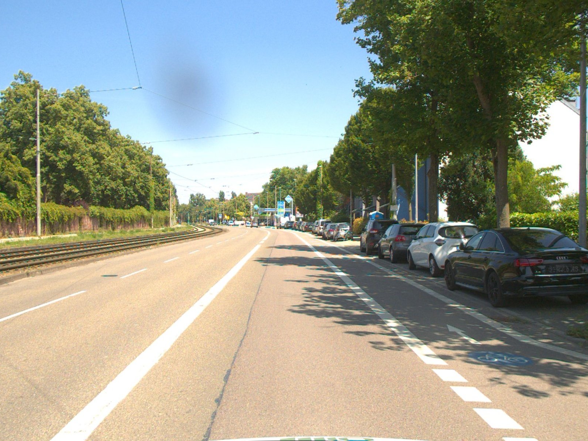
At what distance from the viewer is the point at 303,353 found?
6953 millimetres

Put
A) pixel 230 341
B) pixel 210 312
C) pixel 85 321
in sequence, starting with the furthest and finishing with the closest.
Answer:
pixel 210 312
pixel 85 321
pixel 230 341

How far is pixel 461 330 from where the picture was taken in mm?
9035

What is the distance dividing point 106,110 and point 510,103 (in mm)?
68965

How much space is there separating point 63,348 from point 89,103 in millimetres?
76711

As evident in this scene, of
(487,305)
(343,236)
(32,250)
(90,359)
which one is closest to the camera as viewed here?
(90,359)

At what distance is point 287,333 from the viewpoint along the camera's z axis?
8.34m

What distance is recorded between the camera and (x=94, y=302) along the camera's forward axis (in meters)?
11.6

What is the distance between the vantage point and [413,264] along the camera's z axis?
19915 mm

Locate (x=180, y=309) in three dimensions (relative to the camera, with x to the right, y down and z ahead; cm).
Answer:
(-196, 147, 1028)

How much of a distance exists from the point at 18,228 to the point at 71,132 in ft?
76.5

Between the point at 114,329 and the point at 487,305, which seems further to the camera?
the point at 487,305

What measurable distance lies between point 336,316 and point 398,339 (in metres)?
1.85

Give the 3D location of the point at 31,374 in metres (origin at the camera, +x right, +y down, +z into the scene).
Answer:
(-2.66, 1.49, 6.04)

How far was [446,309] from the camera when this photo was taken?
11.2m

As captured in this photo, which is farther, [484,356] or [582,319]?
[582,319]

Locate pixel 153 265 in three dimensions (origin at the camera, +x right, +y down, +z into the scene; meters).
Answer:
(-5.15, 1.56, 21.82)

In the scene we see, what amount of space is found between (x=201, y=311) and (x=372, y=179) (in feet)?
153

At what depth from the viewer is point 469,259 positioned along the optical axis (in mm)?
13010

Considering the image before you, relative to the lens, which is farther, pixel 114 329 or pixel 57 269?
pixel 57 269

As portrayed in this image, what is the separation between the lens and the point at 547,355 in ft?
24.3

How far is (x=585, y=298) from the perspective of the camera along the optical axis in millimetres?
11375

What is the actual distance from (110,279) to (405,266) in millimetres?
10311
